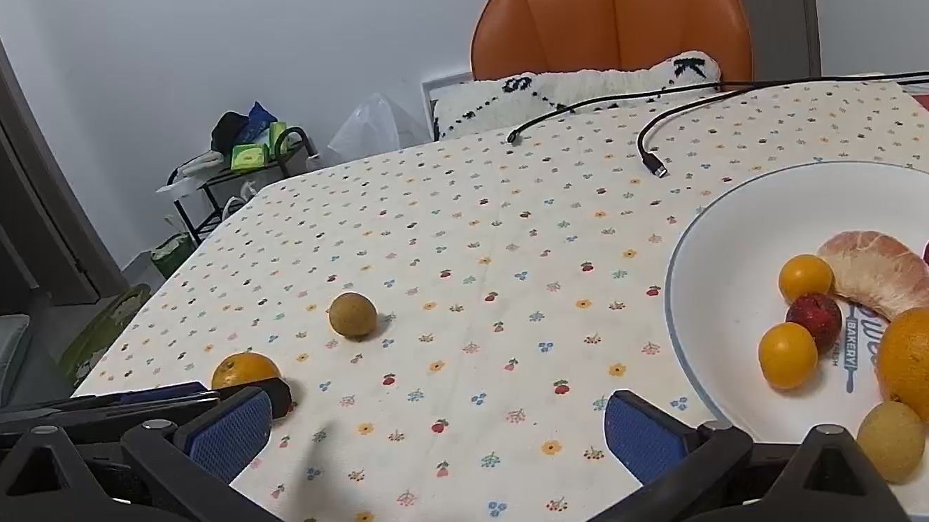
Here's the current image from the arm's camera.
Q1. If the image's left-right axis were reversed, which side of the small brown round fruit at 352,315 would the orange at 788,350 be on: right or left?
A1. Left

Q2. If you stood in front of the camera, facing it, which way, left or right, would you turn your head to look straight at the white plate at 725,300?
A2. Left

